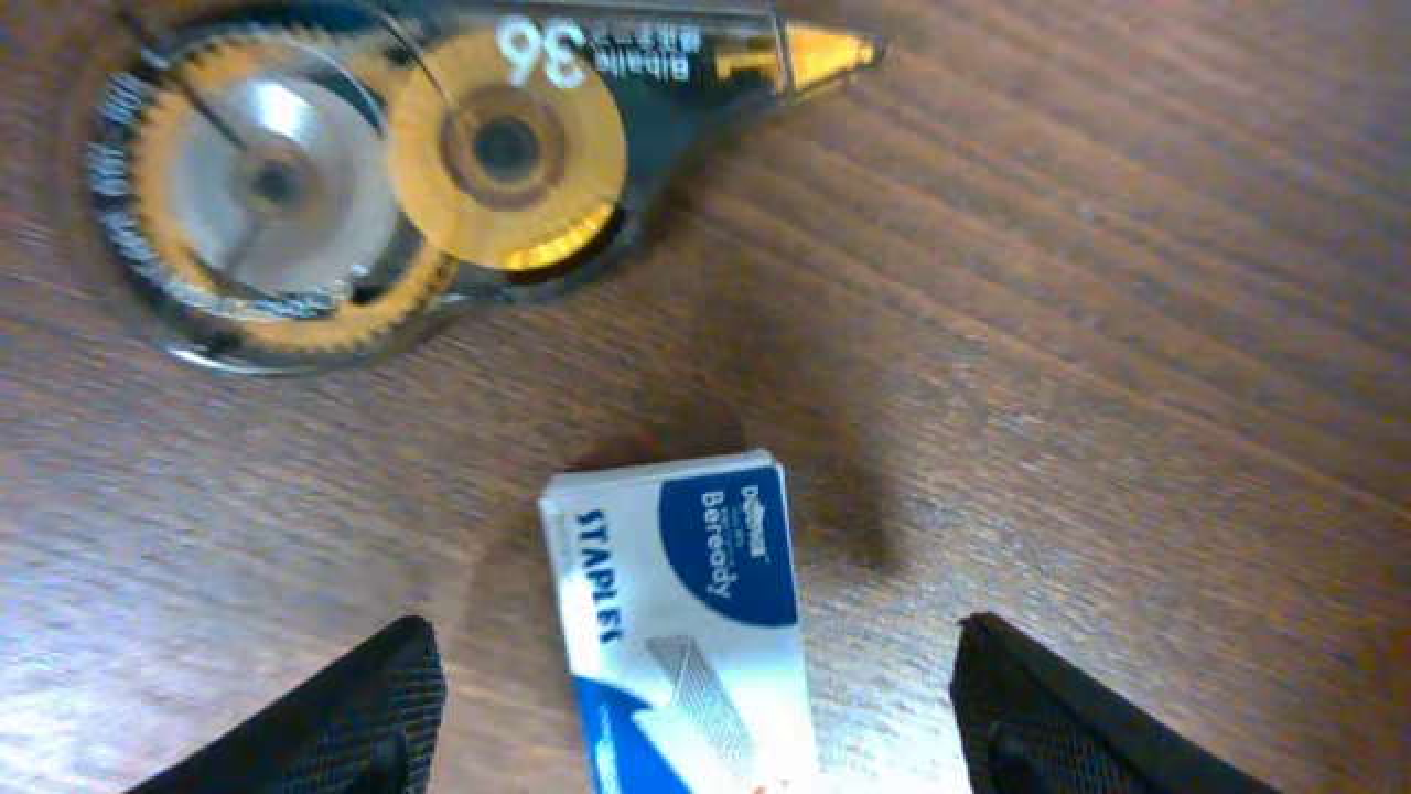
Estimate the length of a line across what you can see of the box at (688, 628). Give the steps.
Real span ≈ 2.9 cm
Edges: (568, 643), (795, 616)
Apparent span = √((795 − 568)² + (643 − 616)²) = 229 px
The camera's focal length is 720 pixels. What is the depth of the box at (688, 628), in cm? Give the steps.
Depth = focal length × real span ÷ apparent span = 720 × 2.9 ÷ 229 = 9.1 cm
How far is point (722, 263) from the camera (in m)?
0.104
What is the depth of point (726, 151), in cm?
10.3
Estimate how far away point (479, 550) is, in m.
0.103
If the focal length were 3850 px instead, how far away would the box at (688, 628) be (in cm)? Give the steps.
Depth = focal length × real span ÷ apparent span = 3850 × 2.9 ÷ 229 = 48.8 cm
